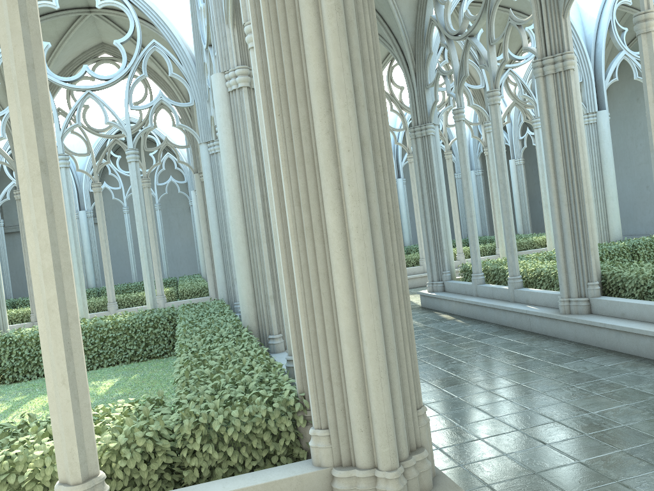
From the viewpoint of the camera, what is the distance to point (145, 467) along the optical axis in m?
3.44

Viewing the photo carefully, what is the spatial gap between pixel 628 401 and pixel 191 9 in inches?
383

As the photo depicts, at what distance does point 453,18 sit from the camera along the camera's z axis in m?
16.2

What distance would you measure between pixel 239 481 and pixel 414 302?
11.0m

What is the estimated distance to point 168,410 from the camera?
3.90 meters

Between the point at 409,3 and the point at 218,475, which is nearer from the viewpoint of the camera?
the point at 218,475

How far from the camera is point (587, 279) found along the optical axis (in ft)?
26.5

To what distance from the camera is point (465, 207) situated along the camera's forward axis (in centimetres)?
1116

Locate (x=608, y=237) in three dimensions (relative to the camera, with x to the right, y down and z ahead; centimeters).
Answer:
(685, -19, 1378)

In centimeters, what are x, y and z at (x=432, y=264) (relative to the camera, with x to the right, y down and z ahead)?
(236, 44, 1266)

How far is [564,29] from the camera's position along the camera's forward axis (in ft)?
26.3

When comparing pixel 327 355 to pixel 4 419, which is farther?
pixel 4 419

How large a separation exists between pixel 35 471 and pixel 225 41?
5222 millimetres

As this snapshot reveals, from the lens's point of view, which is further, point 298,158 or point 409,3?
point 409,3

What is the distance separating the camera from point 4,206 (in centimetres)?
2589

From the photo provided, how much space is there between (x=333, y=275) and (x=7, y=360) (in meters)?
8.57

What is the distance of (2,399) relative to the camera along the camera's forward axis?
846 centimetres

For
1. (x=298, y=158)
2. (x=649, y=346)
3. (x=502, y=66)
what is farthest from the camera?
(x=502, y=66)

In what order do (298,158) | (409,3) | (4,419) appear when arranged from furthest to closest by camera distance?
(409,3)
(4,419)
(298,158)

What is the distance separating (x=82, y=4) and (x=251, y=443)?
488 inches

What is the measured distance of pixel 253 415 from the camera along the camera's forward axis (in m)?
4.09

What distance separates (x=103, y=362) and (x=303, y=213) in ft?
26.2

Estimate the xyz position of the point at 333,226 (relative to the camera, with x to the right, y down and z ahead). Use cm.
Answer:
(3, -11, 322)
